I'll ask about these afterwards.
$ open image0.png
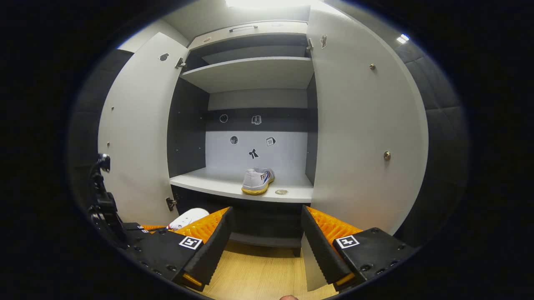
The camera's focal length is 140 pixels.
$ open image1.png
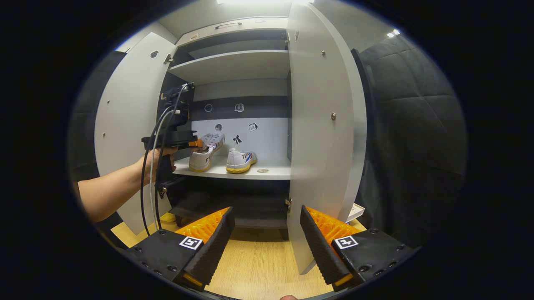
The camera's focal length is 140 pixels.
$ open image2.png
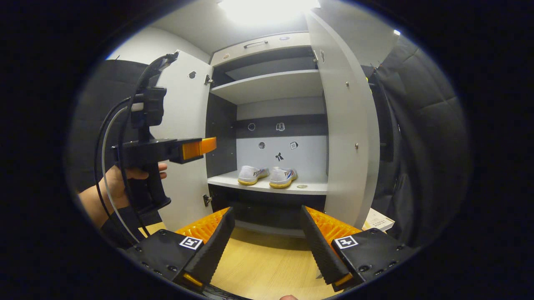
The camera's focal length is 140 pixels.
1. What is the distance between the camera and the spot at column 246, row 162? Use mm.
736 mm
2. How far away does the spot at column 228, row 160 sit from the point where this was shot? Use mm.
676 mm
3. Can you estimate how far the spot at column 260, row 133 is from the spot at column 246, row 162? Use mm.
198 mm
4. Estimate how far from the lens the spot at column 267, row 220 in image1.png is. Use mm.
386 mm
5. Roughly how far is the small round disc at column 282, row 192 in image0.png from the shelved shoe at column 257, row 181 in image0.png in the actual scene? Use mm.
79 mm
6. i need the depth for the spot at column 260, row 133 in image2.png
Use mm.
705 mm
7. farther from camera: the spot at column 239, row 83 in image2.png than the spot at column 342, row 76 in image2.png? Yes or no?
Yes
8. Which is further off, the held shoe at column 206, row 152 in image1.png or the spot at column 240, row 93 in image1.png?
The spot at column 240, row 93 in image1.png
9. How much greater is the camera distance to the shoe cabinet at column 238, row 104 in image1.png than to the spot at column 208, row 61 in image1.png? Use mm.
238 mm
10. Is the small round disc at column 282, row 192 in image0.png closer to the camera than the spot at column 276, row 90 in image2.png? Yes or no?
Yes
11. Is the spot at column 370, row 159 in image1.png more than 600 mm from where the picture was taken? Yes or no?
Yes
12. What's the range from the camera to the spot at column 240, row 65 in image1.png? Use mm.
410 mm
